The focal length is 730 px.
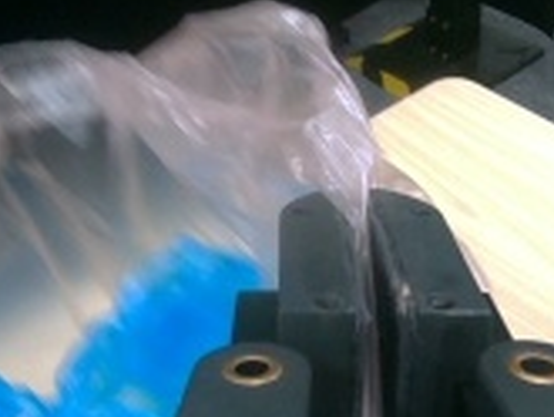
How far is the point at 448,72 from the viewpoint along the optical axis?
1624 millimetres

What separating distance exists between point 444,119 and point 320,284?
0.49 metres

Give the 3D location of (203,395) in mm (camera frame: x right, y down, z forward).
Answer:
(-7, 17, 66)

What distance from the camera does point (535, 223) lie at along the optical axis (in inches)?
18.42

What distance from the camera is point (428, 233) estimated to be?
9.5 centimetres

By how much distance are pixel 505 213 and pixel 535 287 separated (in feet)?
0.21

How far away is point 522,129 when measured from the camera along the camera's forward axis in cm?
53.7

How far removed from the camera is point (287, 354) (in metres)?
0.07

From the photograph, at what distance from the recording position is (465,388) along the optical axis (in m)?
0.07

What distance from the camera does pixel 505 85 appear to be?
1.63 meters

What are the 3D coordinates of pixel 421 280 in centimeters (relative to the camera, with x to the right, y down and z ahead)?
(1.6, 0.8, 8.3)

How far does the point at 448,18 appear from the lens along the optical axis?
158.0 centimetres

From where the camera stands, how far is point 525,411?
0.205 ft

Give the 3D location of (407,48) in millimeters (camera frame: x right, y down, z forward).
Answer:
(305, -372, 1692)
